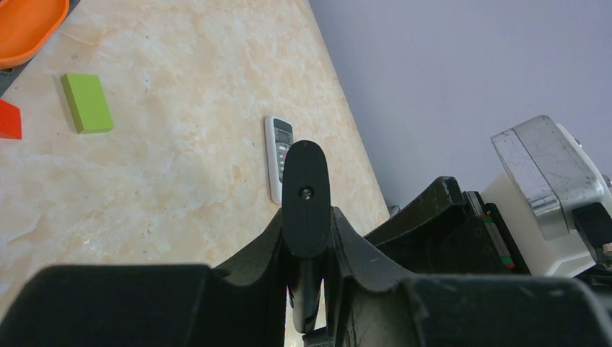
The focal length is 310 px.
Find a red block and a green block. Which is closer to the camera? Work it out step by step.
Red block: at (9, 111), depth ≈ 22.9 cm
Green block: at (81, 84), depth ≈ 26.8 cm
Comparison: 22.9 < 26.8
Closer to the camera: red block
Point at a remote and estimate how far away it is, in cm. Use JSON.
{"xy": [279, 130], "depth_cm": 47.9}
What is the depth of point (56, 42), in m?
0.27
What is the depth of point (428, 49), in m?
0.70
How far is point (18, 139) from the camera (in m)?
0.23
